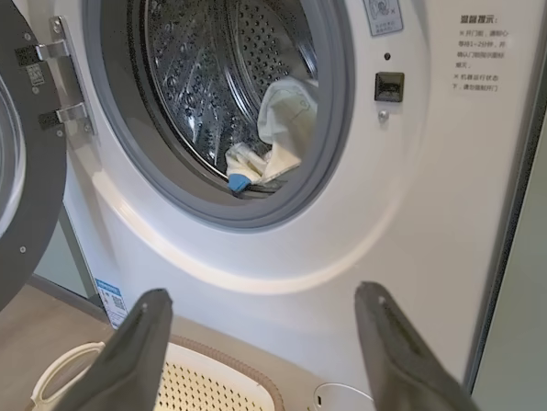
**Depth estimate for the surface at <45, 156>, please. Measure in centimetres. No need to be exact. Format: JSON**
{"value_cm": 51}

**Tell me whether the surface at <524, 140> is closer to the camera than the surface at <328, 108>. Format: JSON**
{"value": true}

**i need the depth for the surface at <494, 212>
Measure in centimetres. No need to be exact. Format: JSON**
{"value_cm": 32}

